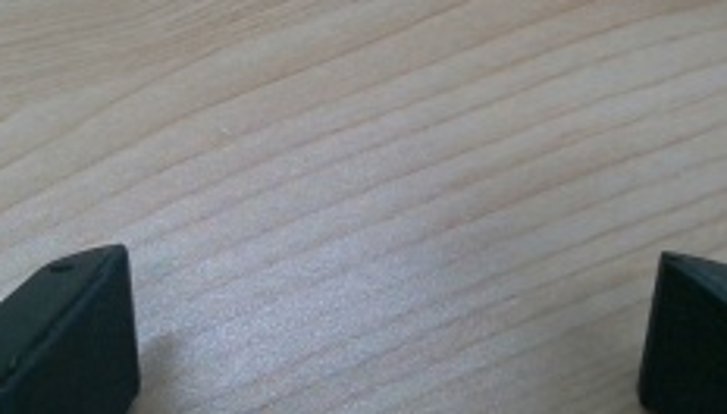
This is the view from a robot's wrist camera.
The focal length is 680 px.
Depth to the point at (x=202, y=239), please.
Around 116 millimeters
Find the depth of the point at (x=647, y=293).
Around 117 millimeters
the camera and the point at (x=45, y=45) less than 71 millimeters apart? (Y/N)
N
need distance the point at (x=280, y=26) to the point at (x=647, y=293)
Around 87 millimeters
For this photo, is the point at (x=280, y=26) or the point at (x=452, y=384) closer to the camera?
The point at (x=452, y=384)
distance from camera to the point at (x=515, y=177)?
Around 126 millimeters
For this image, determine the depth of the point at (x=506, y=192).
Around 124 millimeters
